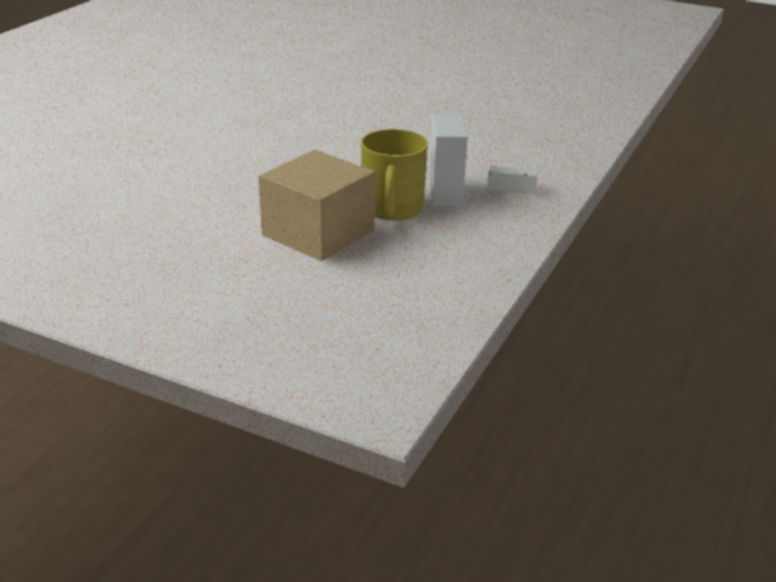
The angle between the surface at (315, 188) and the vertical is 90°.
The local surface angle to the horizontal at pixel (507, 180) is 89°.
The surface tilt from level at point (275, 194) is 90°.
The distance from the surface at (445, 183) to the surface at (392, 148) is 7.3 cm.
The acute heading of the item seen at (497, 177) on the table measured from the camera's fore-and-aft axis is 81°.
